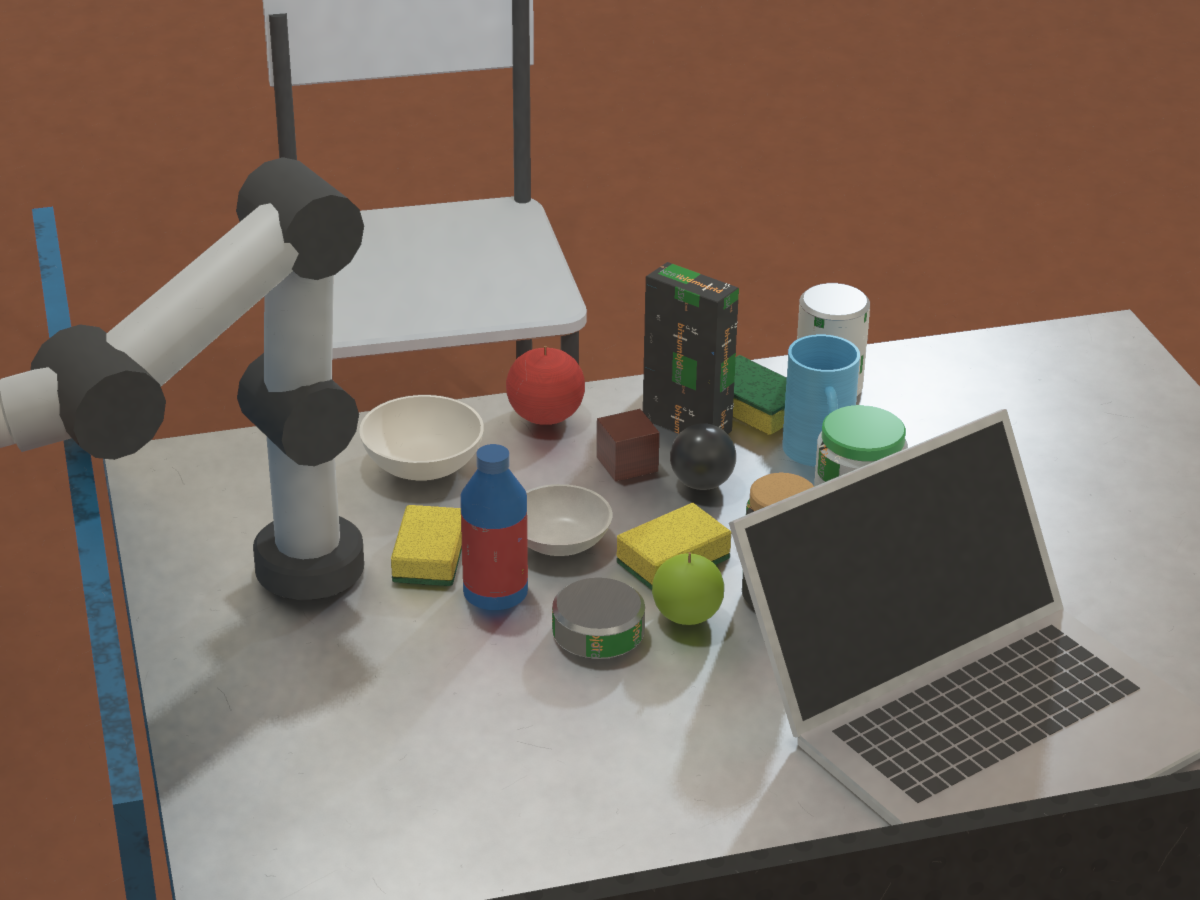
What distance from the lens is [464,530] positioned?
213.6cm

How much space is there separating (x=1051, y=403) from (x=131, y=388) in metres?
1.070

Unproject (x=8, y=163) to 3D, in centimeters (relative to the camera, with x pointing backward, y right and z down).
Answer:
(-494.7, -126.1, -61.1)

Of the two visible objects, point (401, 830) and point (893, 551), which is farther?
point (893, 551)

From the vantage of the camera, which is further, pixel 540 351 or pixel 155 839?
pixel 155 839

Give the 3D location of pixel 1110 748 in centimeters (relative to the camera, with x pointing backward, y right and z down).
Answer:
(-199.3, 43.8, 25.6)

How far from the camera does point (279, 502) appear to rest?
7.042ft

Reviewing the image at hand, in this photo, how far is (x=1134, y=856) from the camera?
183.8cm

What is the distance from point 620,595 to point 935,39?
366.6 cm

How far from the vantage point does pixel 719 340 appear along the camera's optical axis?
2333 mm

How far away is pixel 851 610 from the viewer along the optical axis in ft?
6.683

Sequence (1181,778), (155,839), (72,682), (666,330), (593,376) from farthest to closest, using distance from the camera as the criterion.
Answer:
(593,376) → (72,682) → (155,839) → (666,330) → (1181,778)

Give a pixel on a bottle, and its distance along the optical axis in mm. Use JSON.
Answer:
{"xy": [494, 533], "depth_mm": 2118}

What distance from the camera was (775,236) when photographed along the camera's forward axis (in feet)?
15.442

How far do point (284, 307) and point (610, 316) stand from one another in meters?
2.425

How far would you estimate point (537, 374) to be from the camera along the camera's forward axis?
2385 mm

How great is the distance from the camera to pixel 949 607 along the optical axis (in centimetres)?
209.1

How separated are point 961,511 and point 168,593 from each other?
742mm

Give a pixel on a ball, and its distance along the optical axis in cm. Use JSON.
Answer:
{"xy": [703, 456], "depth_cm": 229.1}
